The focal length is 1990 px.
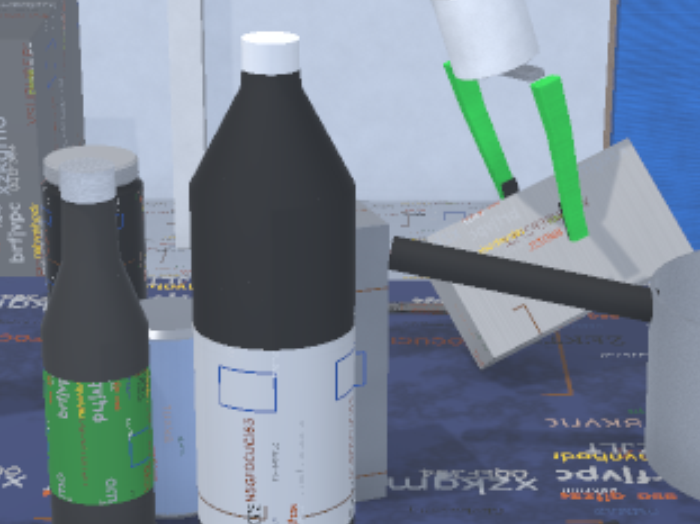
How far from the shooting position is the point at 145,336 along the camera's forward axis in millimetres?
1124

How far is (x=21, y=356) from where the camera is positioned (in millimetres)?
1457

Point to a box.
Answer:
[541,237]

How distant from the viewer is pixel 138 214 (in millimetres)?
1449

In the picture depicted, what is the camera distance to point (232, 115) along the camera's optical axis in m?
1.039

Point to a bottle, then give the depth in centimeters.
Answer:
(273, 342), 104.6 centimeters

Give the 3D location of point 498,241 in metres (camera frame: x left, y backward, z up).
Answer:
(-0.105, -1.412, 0.014)

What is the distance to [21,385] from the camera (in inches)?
55.31

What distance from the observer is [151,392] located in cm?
117.6

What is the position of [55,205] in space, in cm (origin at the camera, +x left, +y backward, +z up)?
(20.9, -143.2, 4.0)

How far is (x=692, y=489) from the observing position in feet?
4.045

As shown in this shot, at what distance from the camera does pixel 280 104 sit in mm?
1031
